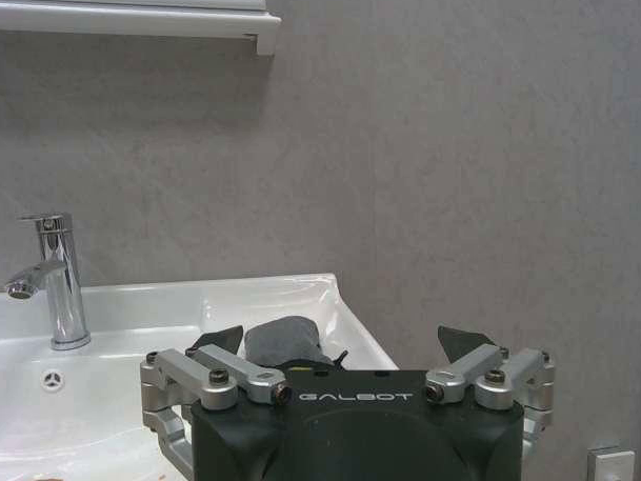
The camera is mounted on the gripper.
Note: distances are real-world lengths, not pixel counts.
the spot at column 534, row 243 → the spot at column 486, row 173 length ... 0.171 m
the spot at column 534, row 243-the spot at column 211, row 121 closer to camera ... the spot at column 211, row 121
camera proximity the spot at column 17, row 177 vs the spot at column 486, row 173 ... the spot at column 17, row 177
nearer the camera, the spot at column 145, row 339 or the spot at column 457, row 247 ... the spot at column 145, row 339
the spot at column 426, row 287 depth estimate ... 0.760 m
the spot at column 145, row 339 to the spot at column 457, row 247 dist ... 0.554 m
